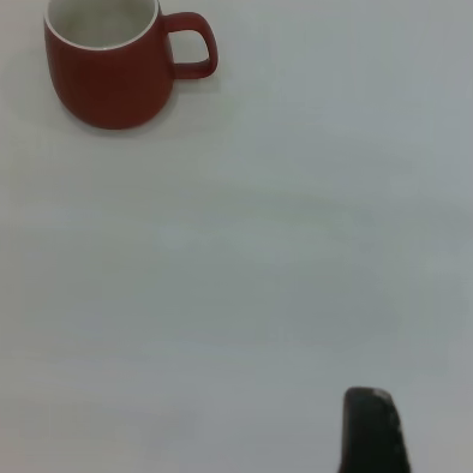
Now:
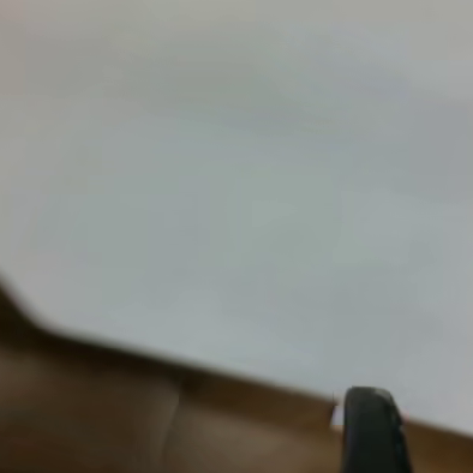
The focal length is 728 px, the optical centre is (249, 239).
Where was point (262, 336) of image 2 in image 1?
out of view
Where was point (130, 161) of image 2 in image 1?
[37, 338]
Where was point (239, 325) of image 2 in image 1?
out of view
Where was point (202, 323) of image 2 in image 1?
out of view
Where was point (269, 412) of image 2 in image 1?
out of view
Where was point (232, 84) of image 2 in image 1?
[130, 258]
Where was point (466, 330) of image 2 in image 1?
hidden
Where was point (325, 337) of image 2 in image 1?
out of view
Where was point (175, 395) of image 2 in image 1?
out of view
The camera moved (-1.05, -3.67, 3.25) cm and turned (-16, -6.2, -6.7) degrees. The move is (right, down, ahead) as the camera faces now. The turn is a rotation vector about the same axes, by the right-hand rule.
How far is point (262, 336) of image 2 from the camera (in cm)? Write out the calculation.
Same point in image 1: out of view, so can't triangulate
Estimated depth: about 44.4 cm
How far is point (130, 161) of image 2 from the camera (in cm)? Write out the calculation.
Same point in image 1: (37, 338)
Lens distortion: small
Without the rotation = (37, 338) rotated by (16, 6.2, 6.7) degrees = (122, 113)
Parallax in y = 113 - 161 = -48 px
Pixels from centre = 113 - 239 = -126 px
Depth = (focal length * move down - pixels from centre * move ahead) / parallax = (728 * (-3.67) - (-126) * 3.25) / (-48) = (-2671.76 - (-409.5)) / (-48) = -2262.26 / (-48) = 47.1 cm
